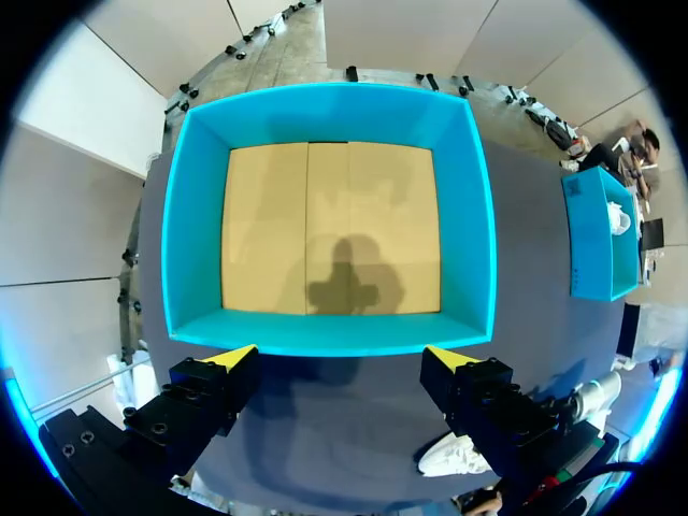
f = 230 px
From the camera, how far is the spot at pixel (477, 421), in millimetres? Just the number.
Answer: 47
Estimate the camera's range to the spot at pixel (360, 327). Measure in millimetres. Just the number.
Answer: 276
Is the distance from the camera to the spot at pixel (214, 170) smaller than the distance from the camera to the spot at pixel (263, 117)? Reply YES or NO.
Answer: NO
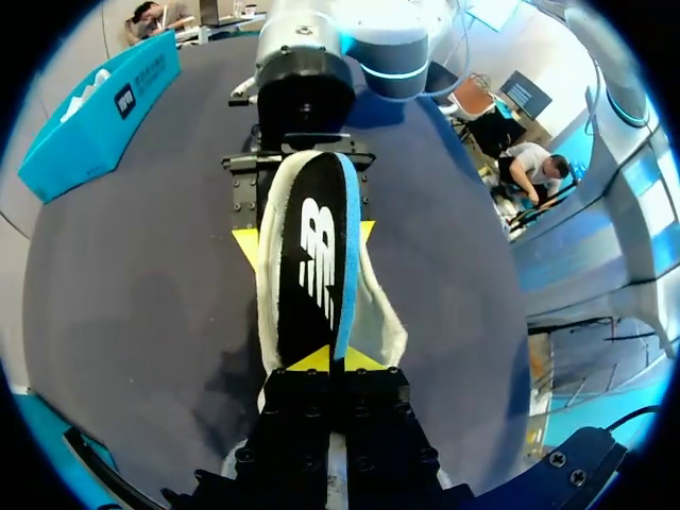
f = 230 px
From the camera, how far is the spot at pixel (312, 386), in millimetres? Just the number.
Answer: 77
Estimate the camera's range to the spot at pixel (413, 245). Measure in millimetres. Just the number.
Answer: 255
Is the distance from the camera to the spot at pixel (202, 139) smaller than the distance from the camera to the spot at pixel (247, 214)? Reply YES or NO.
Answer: NO
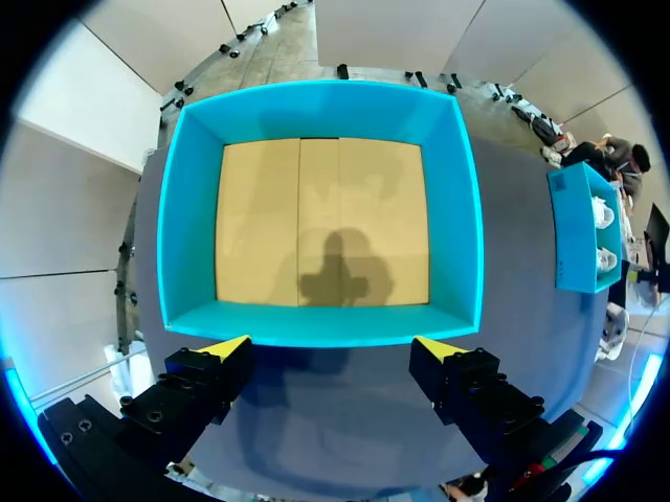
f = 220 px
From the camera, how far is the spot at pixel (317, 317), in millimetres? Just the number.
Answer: 285
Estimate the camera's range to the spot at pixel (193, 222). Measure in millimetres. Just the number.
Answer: 270
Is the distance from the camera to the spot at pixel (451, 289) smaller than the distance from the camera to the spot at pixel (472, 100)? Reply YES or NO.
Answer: YES
